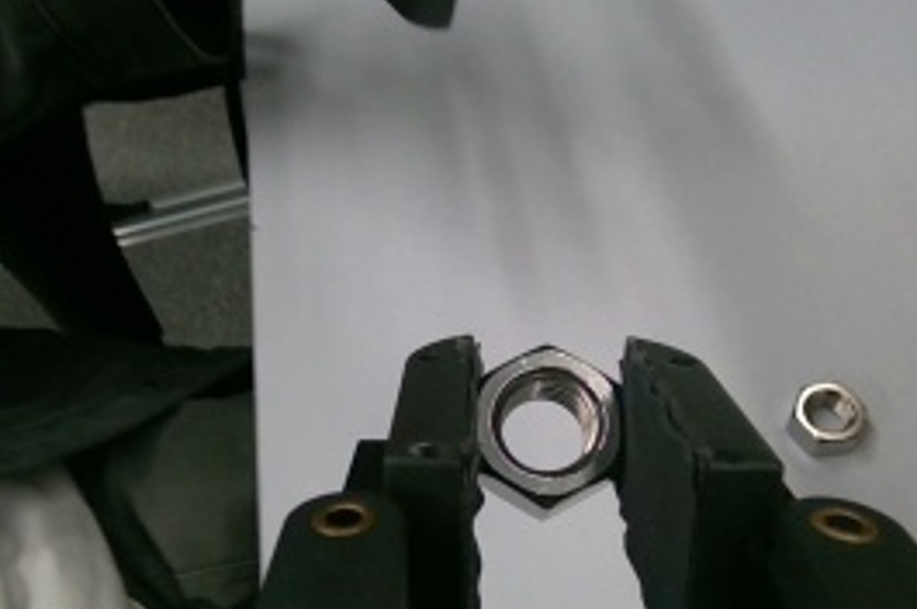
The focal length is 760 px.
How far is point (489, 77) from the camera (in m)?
0.360
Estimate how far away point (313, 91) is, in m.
0.375
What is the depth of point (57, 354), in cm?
42.9
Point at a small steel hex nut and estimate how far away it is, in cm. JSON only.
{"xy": [828, 416], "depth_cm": 24.3}
